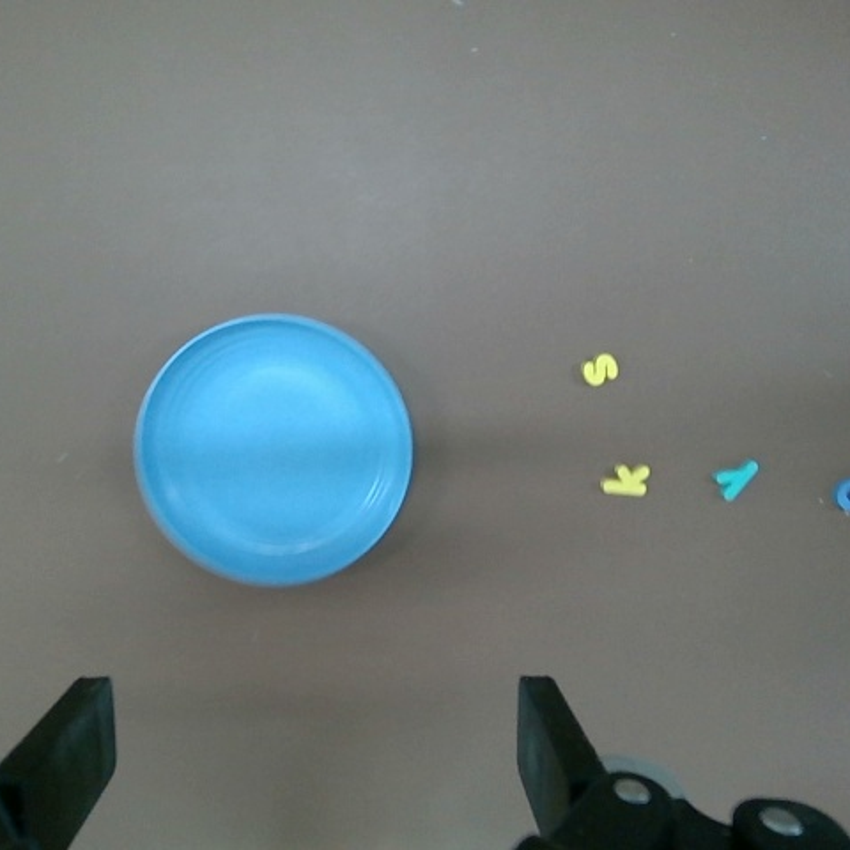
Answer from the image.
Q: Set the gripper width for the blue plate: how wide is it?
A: 198 millimetres.
